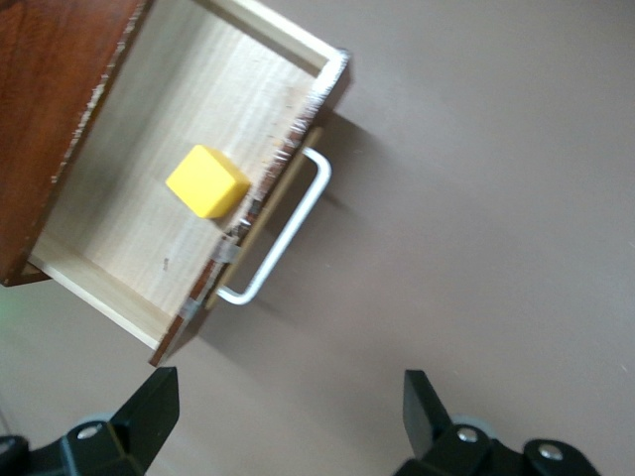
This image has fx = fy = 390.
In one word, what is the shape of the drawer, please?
Rectangular
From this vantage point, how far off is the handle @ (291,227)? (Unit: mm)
360
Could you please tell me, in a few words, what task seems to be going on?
Possibly retrieving or storing an object
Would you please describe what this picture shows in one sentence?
An open wooden drawer with a light metal handle holds a yellow block, above a plain greyish surface, with two black gripper fingers at the bottom of the view.
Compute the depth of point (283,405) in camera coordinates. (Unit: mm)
526
